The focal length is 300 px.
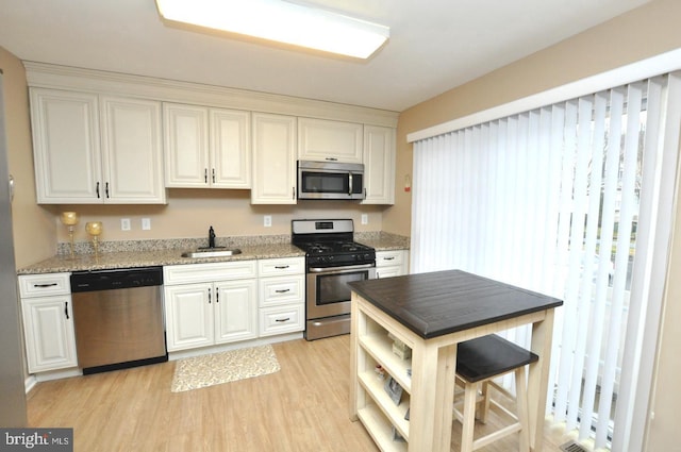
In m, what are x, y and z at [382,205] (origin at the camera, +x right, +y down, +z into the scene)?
(0.57, -0.27, 4.01)

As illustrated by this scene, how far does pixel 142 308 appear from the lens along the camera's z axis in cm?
248

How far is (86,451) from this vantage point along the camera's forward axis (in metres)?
1.72

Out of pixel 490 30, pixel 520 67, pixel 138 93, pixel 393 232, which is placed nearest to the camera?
pixel 490 30

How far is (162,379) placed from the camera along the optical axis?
2.41m

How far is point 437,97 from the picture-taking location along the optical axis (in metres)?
2.96

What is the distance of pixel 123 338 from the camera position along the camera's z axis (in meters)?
2.45

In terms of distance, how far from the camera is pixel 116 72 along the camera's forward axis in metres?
2.47

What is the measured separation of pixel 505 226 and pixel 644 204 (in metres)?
0.82

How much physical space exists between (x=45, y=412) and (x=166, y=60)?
2.62m

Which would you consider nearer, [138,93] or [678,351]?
[678,351]

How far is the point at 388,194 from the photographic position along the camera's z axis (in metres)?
3.72

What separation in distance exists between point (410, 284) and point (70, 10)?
8.20 ft

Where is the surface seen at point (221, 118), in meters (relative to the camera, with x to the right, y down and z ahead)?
(-1.16, -1.05, 2.90)

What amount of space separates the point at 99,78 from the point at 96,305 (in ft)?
6.11

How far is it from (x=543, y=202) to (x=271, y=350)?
2.62 meters

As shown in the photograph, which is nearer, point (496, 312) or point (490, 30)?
point (496, 312)

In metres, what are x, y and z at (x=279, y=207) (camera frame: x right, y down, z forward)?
(-0.72, -0.21, 3.49)

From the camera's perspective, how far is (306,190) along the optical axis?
3.27m

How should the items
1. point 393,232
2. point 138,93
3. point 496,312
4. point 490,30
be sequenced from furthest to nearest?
point 393,232 > point 138,93 > point 490,30 > point 496,312

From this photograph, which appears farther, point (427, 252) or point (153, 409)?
point (427, 252)

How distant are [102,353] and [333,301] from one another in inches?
79.0

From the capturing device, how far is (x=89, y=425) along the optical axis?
1.91 metres
